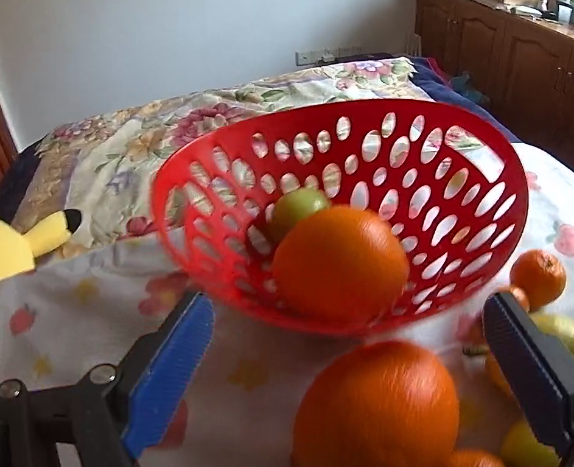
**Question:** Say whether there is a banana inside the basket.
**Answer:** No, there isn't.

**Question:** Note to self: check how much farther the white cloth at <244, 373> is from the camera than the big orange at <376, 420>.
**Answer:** 10.3 cm

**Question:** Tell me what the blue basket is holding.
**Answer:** The basket is red; it holds an orange and a green fruit.

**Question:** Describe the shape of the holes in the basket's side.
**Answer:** Most of the holes are elongated ovals.

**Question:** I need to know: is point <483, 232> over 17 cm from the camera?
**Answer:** Yep

